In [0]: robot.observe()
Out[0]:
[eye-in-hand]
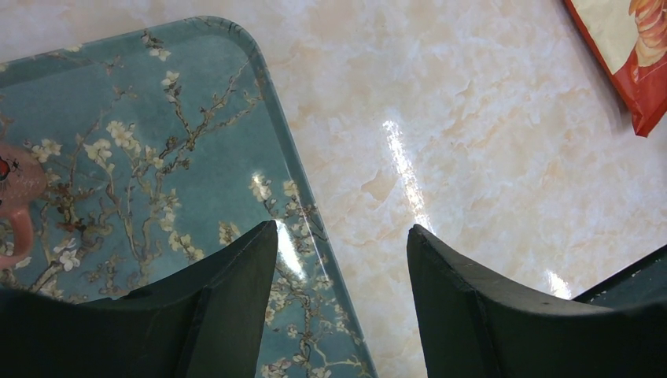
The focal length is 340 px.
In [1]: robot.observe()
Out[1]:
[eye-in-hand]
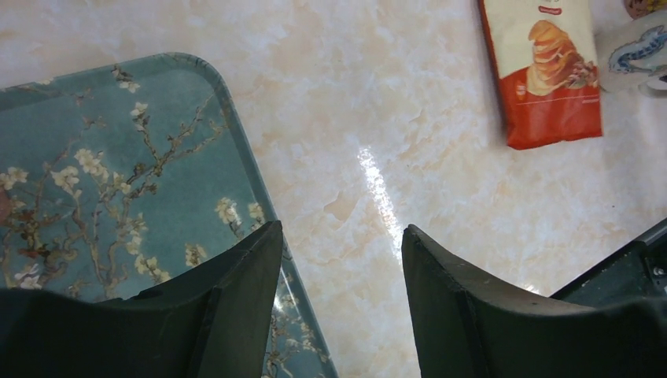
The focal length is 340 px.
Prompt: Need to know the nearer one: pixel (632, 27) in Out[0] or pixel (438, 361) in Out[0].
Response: Pixel (438, 361) in Out[0].

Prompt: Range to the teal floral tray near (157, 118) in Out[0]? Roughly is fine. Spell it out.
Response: Two hundred ninety-eight millimetres.

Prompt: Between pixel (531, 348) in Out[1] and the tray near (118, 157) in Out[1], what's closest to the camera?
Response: Pixel (531, 348) in Out[1].

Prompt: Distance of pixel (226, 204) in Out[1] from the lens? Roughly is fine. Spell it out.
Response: Three hundred forty-two millimetres.

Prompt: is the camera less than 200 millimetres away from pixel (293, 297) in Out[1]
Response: Nope.

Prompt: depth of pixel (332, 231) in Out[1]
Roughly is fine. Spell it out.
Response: Three hundred eighty-two millimetres.

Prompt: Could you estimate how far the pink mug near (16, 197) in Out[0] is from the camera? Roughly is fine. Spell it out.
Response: Two hundred thirty-four millimetres.

